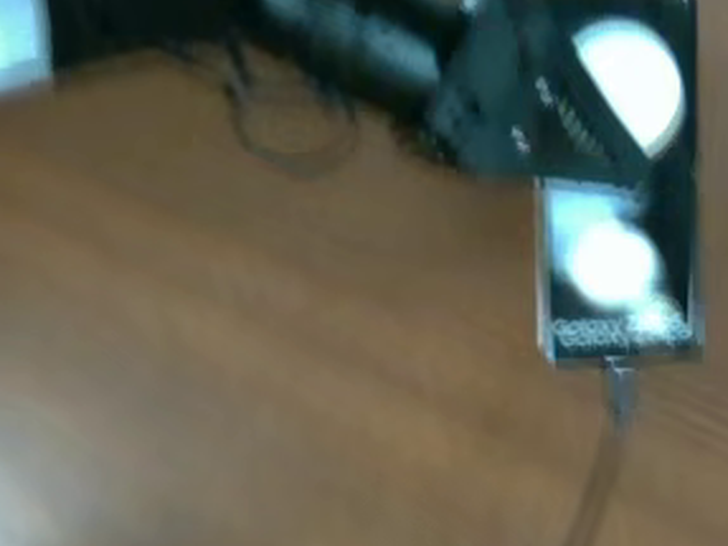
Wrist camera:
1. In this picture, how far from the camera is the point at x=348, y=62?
32.0 centimeters, roughly.
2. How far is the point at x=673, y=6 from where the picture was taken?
Estimated at 35.2 centimeters.
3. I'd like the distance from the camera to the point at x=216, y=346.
About 57.3 centimeters from the camera.
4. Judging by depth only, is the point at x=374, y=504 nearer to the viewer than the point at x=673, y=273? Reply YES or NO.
NO.
